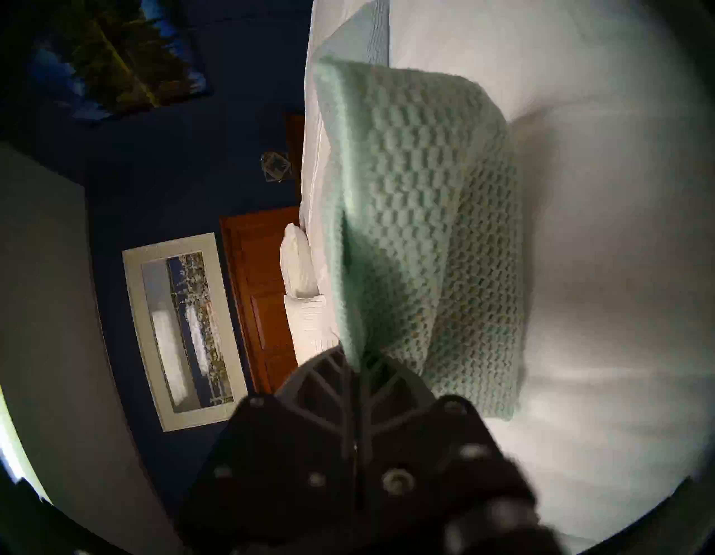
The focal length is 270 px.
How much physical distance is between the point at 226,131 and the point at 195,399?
1972 mm

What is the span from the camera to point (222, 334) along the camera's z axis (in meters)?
1.996

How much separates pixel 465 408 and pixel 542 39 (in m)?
0.144

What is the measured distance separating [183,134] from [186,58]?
67.5cm

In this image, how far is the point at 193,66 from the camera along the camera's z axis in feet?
3.626

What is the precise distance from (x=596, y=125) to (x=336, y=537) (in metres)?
0.140

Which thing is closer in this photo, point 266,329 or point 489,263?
point 489,263

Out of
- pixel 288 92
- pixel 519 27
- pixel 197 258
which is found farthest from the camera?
pixel 197 258

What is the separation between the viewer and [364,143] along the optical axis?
0.074 meters

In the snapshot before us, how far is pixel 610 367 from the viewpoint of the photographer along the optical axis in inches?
3.54

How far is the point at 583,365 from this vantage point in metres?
0.100

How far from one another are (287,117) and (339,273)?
1876 mm

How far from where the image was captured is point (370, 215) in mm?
82

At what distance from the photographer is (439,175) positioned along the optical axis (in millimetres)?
79

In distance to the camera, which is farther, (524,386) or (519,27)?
(524,386)

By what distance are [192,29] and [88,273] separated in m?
1.930

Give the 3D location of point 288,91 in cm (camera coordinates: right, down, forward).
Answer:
(-39.0, -106.7, 147.0)

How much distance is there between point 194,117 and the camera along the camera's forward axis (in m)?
1.490

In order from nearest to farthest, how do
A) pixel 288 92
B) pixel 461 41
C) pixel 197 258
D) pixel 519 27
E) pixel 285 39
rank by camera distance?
pixel 519 27, pixel 461 41, pixel 285 39, pixel 288 92, pixel 197 258

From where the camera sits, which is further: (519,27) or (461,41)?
(461,41)

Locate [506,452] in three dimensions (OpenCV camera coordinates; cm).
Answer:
(9.6, 11.2, 15.4)

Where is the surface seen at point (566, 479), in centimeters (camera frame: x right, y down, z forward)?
(11.2, 10.8, 11.3)

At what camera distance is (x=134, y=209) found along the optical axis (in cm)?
186.2
